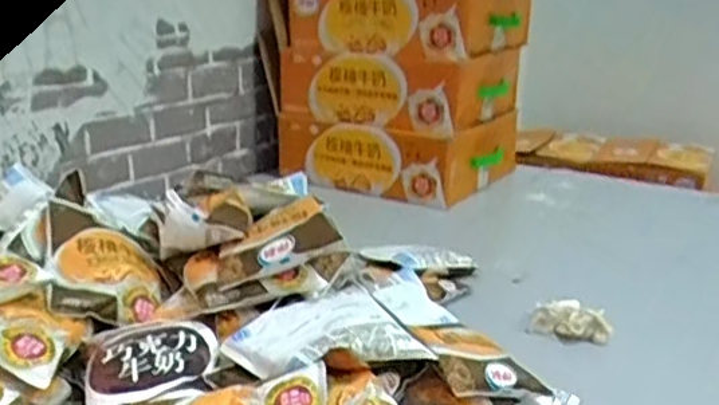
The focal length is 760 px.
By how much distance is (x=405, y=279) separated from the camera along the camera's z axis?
2.324 ft

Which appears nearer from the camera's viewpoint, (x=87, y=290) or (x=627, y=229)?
(x=87, y=290)

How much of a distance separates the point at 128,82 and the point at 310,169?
31.9 centimetres

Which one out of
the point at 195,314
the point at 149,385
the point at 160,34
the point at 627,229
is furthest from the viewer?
the point at 627,229

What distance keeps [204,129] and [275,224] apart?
1.853 ft

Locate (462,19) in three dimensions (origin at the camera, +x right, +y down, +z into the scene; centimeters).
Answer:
(14.0, -25.0, 103.7)

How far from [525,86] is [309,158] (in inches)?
58.49

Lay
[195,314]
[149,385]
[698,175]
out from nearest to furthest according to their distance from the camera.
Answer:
[149,385]
[195,314]
[698,175]

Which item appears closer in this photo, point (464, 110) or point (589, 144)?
point (464, 110)

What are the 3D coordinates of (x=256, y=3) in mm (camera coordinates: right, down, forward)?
(-159, -310, 1181)

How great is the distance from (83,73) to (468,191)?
1.935 feet

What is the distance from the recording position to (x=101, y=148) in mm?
983

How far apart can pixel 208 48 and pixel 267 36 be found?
0.112 metres

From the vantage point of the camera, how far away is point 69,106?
0.931m

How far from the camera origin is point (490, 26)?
108.9 cm

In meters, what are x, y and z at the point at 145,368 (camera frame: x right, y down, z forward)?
(-0.143, 0.111, 0.508)

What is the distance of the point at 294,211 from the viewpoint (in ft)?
2.028

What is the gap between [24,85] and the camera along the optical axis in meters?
0.865

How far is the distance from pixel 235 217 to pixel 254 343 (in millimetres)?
131

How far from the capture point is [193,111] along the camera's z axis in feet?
3.641

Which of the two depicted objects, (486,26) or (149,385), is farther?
(486,26)

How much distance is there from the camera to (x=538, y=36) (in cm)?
223.9

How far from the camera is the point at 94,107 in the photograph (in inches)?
37.93
